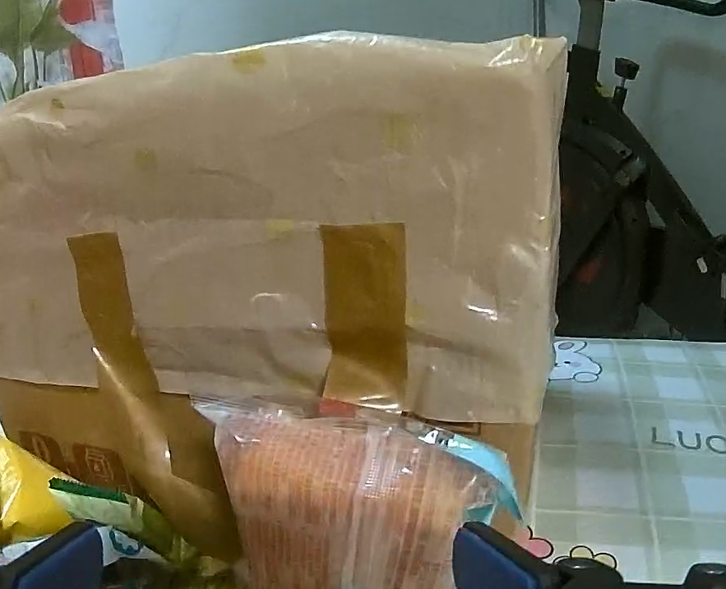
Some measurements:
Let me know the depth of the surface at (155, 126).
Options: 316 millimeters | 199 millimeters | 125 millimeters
199 millimeters
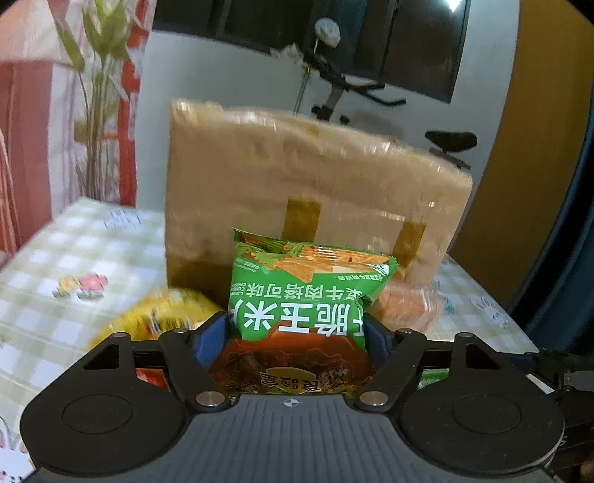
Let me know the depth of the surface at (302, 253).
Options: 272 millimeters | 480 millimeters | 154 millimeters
154 millimeters
